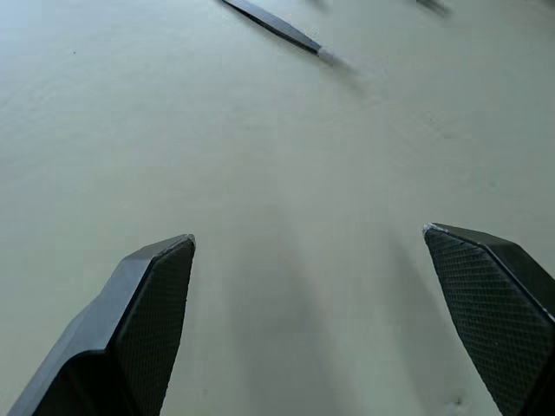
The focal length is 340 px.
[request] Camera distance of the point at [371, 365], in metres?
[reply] Approx. 0.101 metres
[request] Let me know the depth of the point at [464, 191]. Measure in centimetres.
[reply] Approx. 13.0 centimetres
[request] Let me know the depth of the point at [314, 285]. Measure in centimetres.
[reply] Approx. 11.4 centimetres
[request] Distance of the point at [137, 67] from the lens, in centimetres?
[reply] Approx. 17.3 centimetres
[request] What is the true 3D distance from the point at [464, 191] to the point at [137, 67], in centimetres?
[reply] Approx. 16.3 centimetres
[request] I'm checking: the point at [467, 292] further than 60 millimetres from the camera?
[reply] Yes
